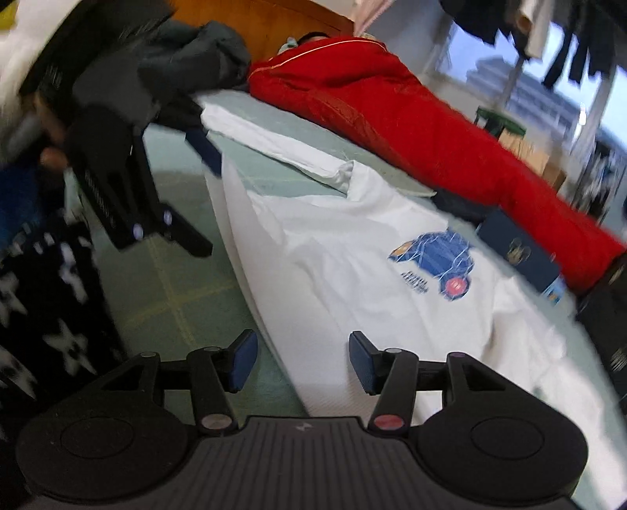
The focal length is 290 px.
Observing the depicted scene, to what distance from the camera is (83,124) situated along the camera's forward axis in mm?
109

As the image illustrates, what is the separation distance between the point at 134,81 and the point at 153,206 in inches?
3.73

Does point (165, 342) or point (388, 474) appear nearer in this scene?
point (388, 474)

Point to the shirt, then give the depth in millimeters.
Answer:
[372,275], 270 millimeters

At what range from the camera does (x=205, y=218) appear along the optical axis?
26.4 centimetres

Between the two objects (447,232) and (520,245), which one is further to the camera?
(520,245)

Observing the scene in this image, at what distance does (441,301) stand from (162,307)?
0.242m

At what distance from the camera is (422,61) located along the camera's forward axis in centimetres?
200.6

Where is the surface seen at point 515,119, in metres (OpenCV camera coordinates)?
(1.735, -1.227, 1.676)

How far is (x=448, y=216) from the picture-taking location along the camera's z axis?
0.551 meters

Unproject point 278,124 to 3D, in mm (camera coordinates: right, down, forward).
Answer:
(-59, -345, 633)

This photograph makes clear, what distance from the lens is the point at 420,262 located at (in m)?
0.297

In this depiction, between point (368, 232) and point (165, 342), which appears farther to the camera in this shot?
point (368, 232)

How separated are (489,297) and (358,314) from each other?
14.7cm

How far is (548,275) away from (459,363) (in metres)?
0.566

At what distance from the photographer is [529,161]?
1.281 metres

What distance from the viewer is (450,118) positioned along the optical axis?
72.5 centimetres

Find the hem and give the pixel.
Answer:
[333, 373]

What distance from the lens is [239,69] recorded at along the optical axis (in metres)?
0.854
